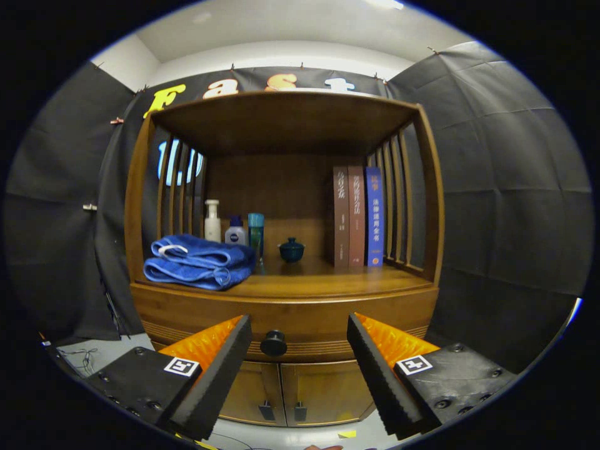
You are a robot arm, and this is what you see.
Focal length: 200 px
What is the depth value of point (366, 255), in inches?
That's 18.5 in.
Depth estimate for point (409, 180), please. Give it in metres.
0.390 m from the camera.
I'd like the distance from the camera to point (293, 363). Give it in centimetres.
Somewhere near 26.5 cm.
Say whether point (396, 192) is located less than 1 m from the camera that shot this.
yes
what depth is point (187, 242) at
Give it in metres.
Looks like 0.367 m.
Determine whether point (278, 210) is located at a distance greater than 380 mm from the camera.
yes
